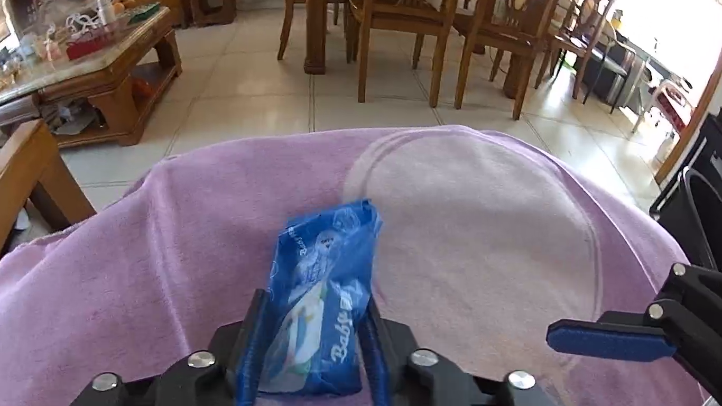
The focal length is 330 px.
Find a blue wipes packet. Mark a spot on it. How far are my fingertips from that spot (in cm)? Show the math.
Where the fingertips would meet: pixel (313, 305), depth ≈ 13.1 cm
Blue wipes packet: pixel (319, 284), depth ≈ 10.1 cm
Forward = object depth − fingertip depth = 10.1 − 13.1 = -3.0 cm
Right of the fingertips ≈ 0.2 cm
Down from the fingertips ≈ -1.5 cm
Straight-line distance = √(forward² + right² + down²) = √((-3.0)² + 0.2² + (-1.5)²) = 3.4 cm
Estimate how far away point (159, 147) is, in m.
1.29
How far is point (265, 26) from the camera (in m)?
2.21
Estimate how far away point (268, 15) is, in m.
2.40
